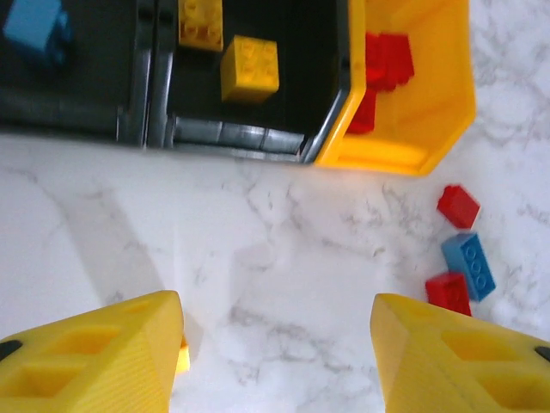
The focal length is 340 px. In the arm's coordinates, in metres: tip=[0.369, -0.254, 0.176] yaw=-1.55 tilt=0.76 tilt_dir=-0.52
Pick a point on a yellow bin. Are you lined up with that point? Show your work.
Yellow bin: at (404, 155)
Spot straight below the gripper: (178, 268)
Error right in the image ≈ 0.173 m
Error up in the image ≈ 0.093 m
Image right, in the arm's axes = (cos(yaw), sin(yaw)) = (cos(-1.55), sin(-1.55)) = (0.021, -1.000)
Image up, in the arm's axes = (-sin(yaw), cos(yaw)) = (1.000, 0.021)
Move = error right × image right + error up × image up = 0.173 × (0.021, -1.000) + 0.093 × (1.000, 0.021) = (0.097, -0.171) m
New position = tip + move = (0.369, -0.254) + (0.097, -0.171) = (0.466, -0.425) m
Distance to move = √(0.097² + (-0.171)²) = 0.197 m
Lined up (within 0.02 m)? 0.197 ≥ 0.02, so no
